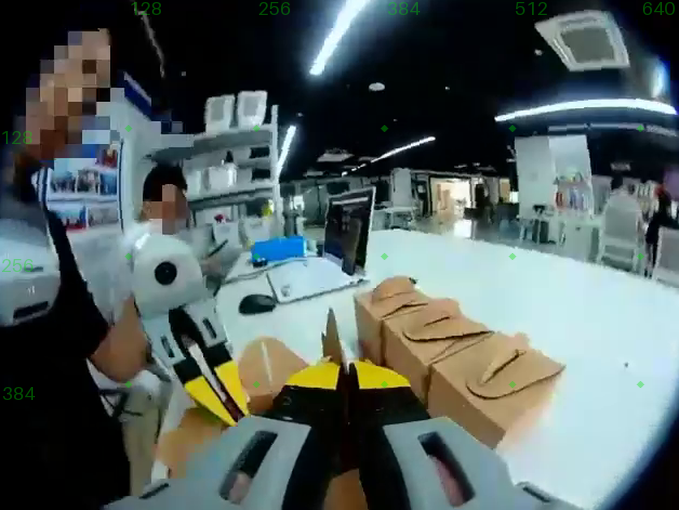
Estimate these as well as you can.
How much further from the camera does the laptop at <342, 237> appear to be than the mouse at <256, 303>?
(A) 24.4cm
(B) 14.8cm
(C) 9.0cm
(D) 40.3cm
(A)
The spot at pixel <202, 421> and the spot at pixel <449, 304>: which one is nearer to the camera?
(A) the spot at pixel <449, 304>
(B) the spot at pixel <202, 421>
(B)
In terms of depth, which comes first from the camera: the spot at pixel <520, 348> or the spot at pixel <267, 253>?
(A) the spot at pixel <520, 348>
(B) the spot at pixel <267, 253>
(A)
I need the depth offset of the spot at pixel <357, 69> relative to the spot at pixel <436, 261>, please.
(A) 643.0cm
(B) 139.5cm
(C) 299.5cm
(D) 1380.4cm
(B)
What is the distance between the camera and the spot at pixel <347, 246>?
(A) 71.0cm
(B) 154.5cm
(A)
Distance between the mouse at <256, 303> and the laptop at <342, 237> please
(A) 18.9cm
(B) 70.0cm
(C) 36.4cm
(C)
